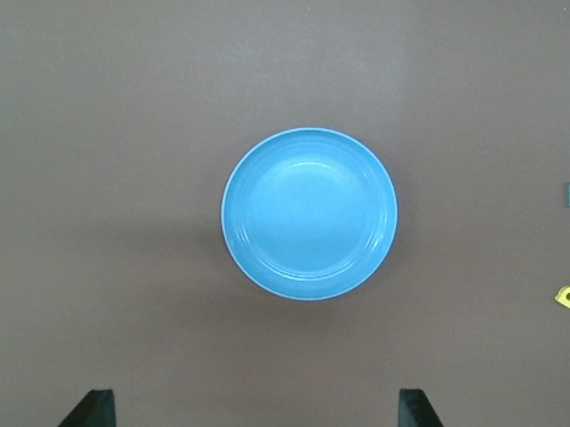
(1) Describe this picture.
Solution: A round blue plate sits on a plain grey-brown surface, seen from above, with two dark gripper tips at the bottom and bits of other objects at the right edge.
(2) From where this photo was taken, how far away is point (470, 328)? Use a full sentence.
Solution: The distance from the camera to point (470, 328) is 0.590 m.
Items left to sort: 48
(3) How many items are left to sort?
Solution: There are 48 items left to sort.
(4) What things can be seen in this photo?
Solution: There is a blue plate, two dark gripper tips at the bottom edge, and a small yellow object and a small teal object at the right edge.
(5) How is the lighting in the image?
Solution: Soft and fairly even, with faint shadows.
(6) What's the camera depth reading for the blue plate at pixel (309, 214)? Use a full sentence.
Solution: The blue plate at pixel (309, 214) has a depth from the camera of 0.559 m.
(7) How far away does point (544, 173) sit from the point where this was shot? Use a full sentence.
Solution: The depth at point (544, 173) is 0.561 m.
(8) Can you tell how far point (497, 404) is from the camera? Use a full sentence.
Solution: Point (497, 404) sits 0.606 m from the camera.
